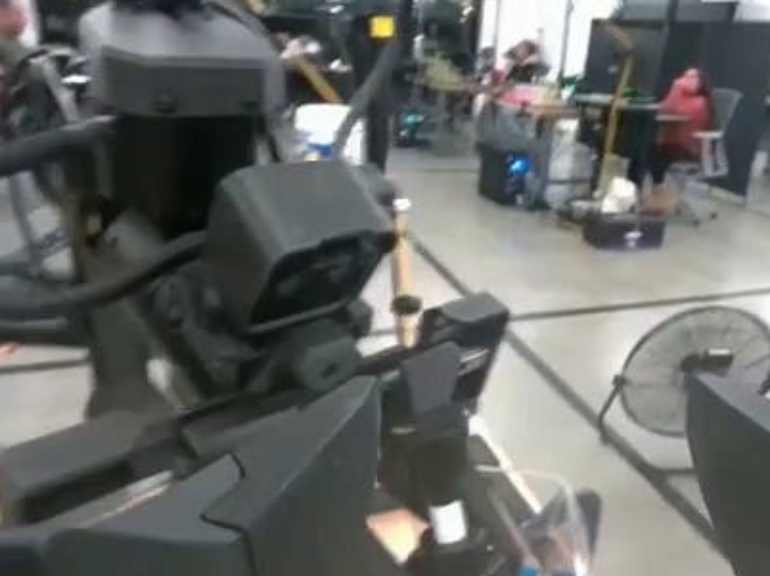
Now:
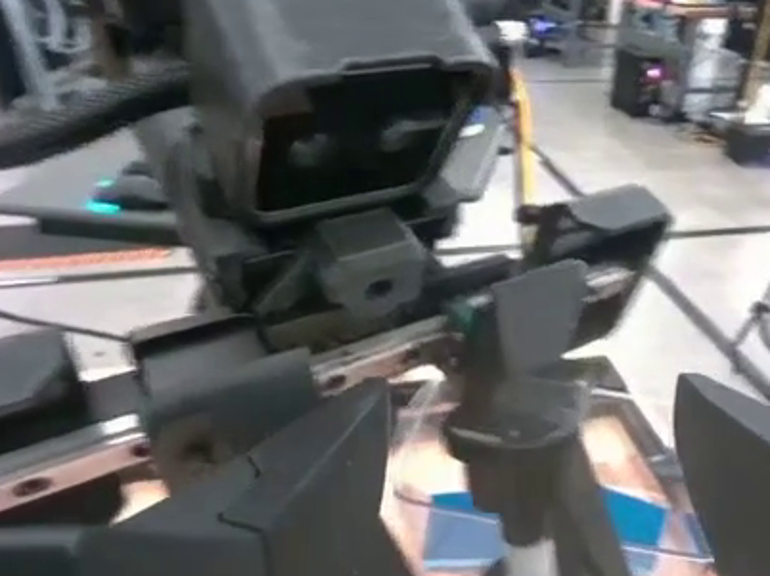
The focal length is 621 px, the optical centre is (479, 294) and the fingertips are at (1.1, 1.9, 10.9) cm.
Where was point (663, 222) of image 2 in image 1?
[506, 315]
